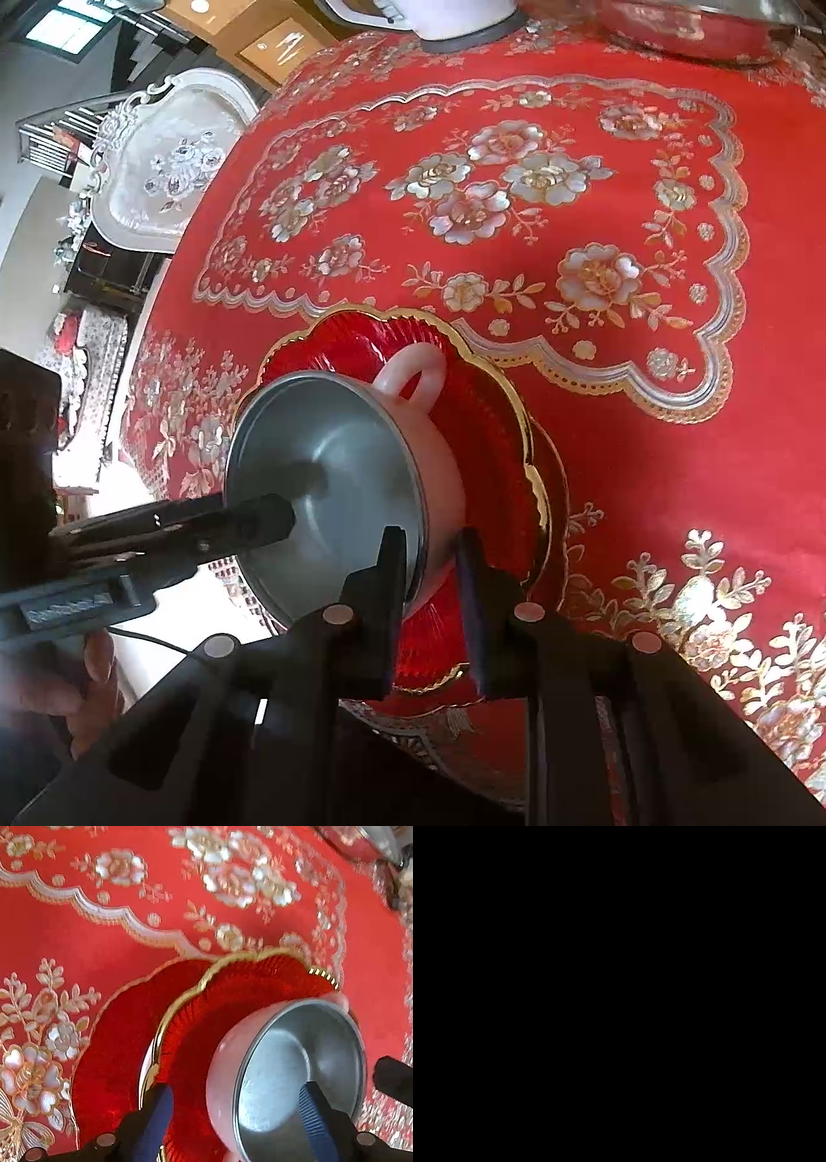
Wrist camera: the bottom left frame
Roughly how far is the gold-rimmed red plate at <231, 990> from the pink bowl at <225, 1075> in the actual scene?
5.0cm
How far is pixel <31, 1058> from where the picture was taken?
16.0cm
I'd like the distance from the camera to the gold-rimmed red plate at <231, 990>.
14.7cm
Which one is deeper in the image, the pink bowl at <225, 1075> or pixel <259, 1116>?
pixel <259, 1116>
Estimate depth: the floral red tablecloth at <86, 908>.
19.9cm
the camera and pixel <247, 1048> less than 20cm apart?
yep
